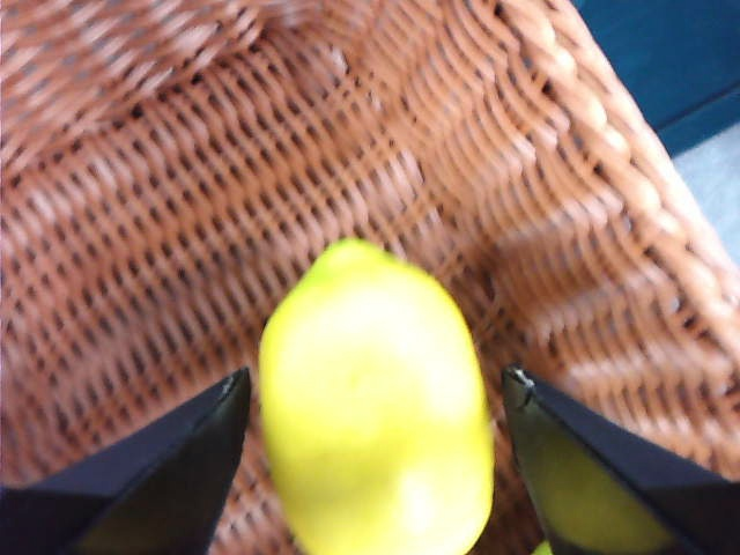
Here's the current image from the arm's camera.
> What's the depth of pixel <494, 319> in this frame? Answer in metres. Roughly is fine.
0.17 metres
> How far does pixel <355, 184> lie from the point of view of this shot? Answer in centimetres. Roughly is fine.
17 centimetres
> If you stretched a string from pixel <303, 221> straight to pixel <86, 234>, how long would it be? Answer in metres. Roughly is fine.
0.07 metres
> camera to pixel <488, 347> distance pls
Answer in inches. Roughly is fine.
7 inches
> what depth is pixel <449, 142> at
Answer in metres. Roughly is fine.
0.16 metres
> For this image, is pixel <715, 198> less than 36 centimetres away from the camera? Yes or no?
yes
